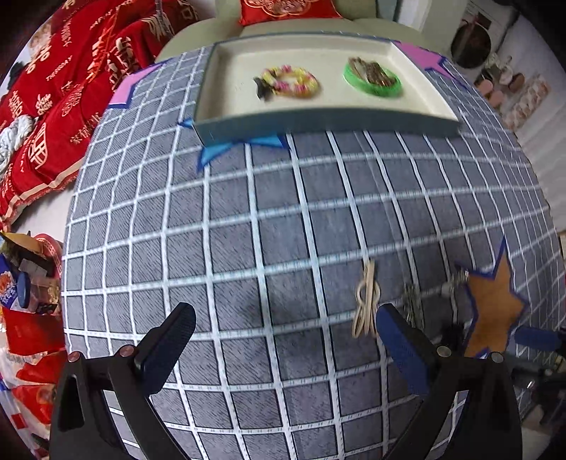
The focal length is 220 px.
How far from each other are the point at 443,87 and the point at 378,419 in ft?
1.526

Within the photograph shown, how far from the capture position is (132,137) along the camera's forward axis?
0.662ft

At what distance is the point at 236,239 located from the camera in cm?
16.1

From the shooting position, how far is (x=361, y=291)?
5.86 inches

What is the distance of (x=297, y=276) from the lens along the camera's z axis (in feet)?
0.503

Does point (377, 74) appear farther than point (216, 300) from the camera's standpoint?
Yes

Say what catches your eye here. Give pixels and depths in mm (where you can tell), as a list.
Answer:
- grey checked cloth (248,230): 163 mm
- red-draped sofa (53,99)
- green bangle (381,91)
- cream tray (318,119): 170 mm
- colourful bead bracelet (288,81)
- beige hair tie (366,299)

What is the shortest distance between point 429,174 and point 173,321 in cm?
23.7

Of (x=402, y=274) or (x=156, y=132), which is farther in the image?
(x=156, y=132)

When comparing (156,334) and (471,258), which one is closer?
(156,334)

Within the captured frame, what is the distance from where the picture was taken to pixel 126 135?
0.205 metres

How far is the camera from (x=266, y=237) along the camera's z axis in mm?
162

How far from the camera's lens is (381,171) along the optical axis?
6.91 inches

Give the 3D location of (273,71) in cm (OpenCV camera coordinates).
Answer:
(-1.4, -18.6, 18.4)

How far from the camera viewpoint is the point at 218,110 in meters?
0.197

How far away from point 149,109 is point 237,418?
36.2 centimetres

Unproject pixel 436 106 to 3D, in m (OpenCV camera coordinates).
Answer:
(0.198, -0.178, 0.193)
